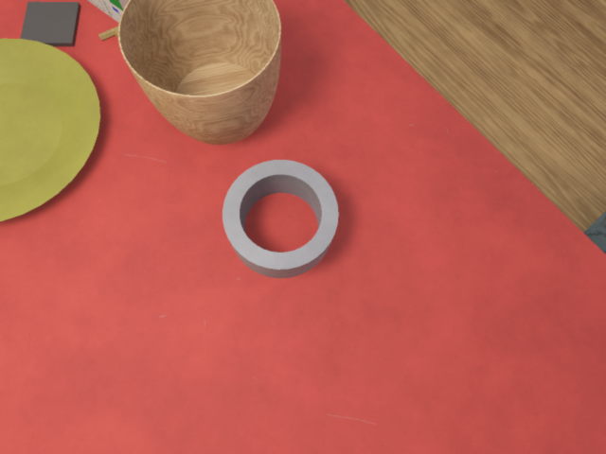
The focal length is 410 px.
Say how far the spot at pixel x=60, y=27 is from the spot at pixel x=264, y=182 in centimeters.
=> 31.8
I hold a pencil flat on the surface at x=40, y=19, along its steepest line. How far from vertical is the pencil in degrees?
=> 90
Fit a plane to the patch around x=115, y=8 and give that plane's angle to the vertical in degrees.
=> 0
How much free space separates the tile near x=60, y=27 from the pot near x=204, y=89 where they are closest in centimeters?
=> 12.6
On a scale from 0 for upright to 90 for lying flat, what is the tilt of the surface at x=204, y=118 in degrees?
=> 3
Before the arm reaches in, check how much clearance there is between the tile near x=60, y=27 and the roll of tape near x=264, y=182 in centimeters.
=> 27.2
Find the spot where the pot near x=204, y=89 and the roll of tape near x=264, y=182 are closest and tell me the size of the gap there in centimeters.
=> 4.2
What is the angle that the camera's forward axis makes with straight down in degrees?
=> 17
